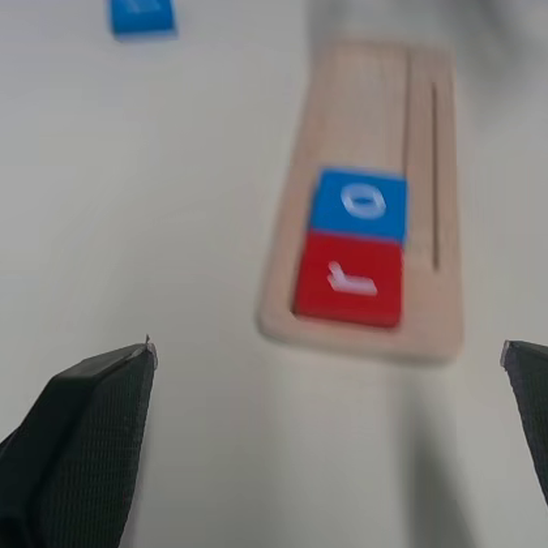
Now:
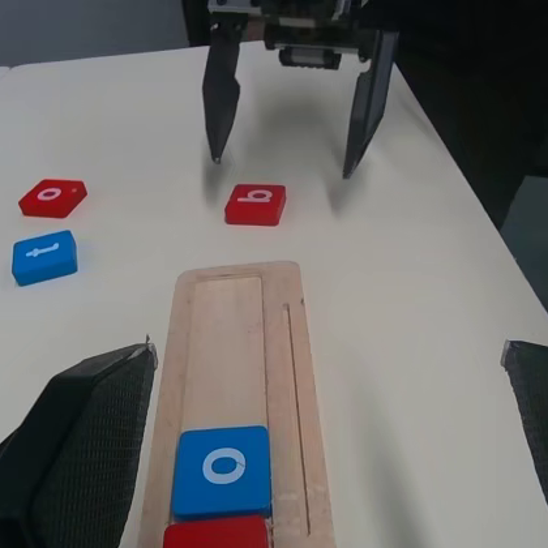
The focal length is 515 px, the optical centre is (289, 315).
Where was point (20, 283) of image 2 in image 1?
[117, 38]
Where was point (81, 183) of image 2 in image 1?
out of view
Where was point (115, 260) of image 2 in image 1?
[219, 30]
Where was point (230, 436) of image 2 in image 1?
[370, 181]
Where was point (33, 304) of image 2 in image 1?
[137, 59]
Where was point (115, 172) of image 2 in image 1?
out of view
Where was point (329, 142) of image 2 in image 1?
out of view
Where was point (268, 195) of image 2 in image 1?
out of view
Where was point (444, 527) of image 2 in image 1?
out of view
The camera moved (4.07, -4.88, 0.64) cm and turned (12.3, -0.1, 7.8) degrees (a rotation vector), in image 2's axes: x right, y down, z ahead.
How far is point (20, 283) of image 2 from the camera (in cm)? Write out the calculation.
Match in image 1: (117, 38)
Lens distortion: too large to triangulate
Estimated depth ≈ 24.8 cm
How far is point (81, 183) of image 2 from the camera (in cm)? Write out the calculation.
Match in image 1: out of view, so can't triangulate
Estimated depth ≈ 30.9 cm
